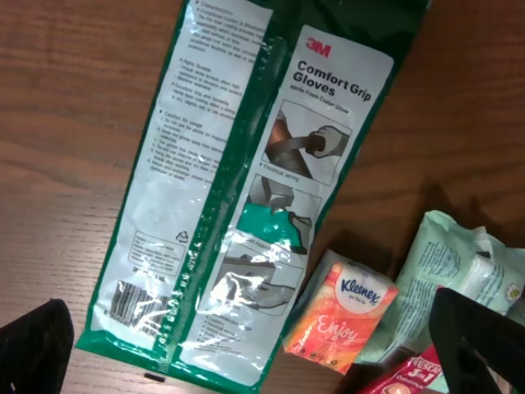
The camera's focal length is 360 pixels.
Q1. Are the gripper and the green glove pack at 223,197 aligned to within 1cm?
[A] No
[B] Yes
A1. [A] No

Q2. What is the distance between the camera and the green glove pack at 223,197?
[A] 35.6cm
[B] 23.1cm
[C] 15.0cm
A2. [B] 23.1cm

